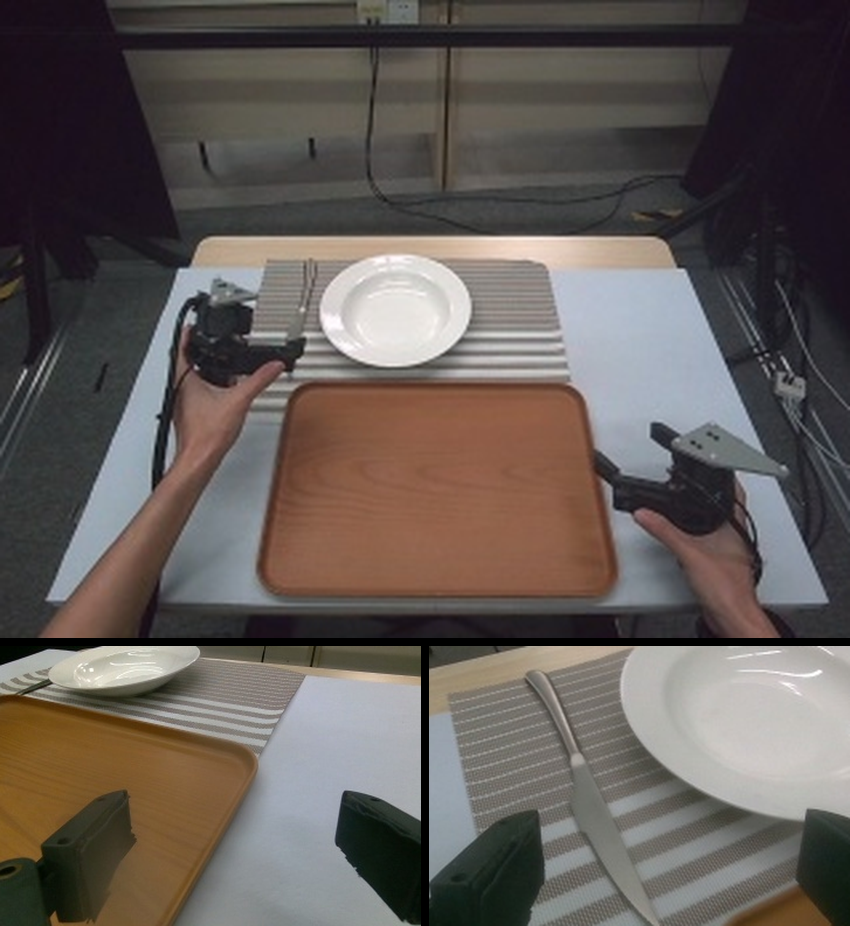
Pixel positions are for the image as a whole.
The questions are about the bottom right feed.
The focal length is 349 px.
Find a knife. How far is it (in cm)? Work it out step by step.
Pixel: (590, 797)
Edge pixels: (572, 811), (602, 798)
Size in pixels = sqrt((602 - 572)^2 + (811 - 798)^2) = 33 px
Real size: about 2.0 cm
Distance = focal length * real size / size in pixels = 349 * 2.0 / 33 = 21.2 cm
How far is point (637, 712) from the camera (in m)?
0.22
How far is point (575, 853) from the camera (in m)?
0.20
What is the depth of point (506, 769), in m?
0.23
